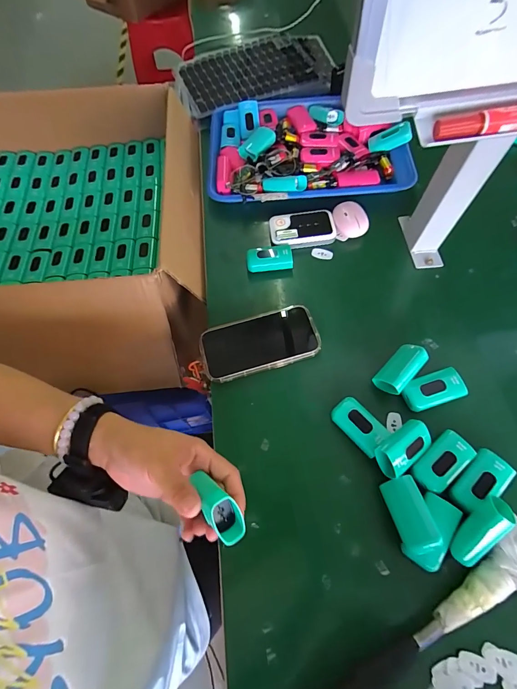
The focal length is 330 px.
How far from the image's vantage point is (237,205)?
544 millimetres

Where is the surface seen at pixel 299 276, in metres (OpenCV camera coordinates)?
(0.062, -0.103, 0.509)

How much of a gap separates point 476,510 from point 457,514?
1.8 centimetres

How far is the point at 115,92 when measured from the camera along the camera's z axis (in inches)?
23.26

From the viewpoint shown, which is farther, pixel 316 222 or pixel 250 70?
pixel 250 70

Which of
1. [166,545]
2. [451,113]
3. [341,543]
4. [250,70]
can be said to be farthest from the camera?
[250,70]

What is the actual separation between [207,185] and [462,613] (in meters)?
0.627

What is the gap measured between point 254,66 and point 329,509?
82.1 cm

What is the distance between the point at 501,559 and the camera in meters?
0.309

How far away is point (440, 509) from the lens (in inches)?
13.38

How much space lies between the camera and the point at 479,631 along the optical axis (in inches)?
12.18

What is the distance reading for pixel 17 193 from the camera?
0.617 m

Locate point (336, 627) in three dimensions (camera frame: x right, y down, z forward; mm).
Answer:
(74, 267, 315)

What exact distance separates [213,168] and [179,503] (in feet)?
1.731

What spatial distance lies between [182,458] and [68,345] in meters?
0.261

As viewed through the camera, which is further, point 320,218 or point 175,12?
point 175,12

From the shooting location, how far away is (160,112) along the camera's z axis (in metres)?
0.625

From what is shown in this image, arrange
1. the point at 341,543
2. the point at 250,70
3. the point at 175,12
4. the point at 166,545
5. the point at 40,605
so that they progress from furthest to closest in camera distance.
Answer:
the point at 175,12, the point at 250,70, the point at 166,545, the point at 341,543, the point at 40,605

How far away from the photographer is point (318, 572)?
1.114 ft

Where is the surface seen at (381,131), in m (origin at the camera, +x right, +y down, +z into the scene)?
(0.209, -0.363, 0.569)

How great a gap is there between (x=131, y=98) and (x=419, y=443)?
723 mm

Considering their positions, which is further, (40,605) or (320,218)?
(320,218)

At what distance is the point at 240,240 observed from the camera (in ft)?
1.736
